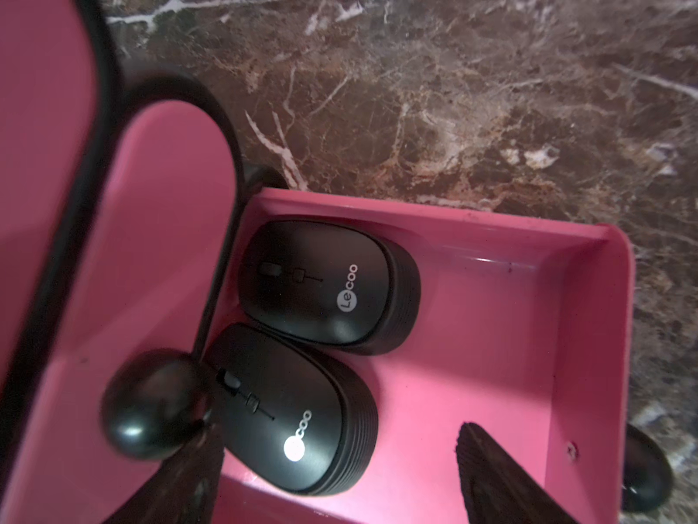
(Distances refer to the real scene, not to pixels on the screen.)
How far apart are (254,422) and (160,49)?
0.288 m

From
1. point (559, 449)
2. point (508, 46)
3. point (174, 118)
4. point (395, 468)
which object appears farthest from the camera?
point (508, 46)

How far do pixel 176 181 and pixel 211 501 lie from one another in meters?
0.093

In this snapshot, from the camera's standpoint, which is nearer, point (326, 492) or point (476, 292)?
point (326, 492)

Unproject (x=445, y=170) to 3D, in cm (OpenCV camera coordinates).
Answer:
(5.7, -5.1, 17.9)

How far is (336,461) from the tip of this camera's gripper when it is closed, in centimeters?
3.5

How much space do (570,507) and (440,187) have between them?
146 millimetres

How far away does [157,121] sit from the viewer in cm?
8.5

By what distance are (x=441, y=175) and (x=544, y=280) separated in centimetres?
7.7

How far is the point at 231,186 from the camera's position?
0.121 meters

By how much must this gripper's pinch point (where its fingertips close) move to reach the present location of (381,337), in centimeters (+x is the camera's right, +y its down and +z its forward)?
(1.8, -2.1, 3.8)

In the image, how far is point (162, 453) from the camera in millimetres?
80

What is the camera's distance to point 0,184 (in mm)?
57

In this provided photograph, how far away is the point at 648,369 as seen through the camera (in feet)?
0.470

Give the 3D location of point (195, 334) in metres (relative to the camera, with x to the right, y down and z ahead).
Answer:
(-0.063, 0.028, 0.116)

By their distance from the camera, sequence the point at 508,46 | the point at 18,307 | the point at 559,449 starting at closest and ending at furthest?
1. the point at 18,307
2. the point at 559,449
3. the point at 508,46

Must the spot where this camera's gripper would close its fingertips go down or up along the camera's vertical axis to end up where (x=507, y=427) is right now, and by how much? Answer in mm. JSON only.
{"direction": "down", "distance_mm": 20}

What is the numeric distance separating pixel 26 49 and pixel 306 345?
122mm

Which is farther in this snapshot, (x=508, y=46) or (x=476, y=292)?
(x=508, y=46)

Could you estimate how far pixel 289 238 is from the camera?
14.1 centimetres

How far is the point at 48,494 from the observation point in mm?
70

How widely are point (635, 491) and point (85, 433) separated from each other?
0.179 m

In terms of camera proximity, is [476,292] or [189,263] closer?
[189,263]

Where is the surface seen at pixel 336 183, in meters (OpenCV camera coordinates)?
(-0.009, -0.048, 0.192)

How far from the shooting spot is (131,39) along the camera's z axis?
256 millimetres

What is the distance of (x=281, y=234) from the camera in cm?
14.3

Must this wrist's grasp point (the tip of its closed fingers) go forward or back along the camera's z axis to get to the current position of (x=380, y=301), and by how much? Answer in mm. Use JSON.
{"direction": "forward", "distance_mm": 32}
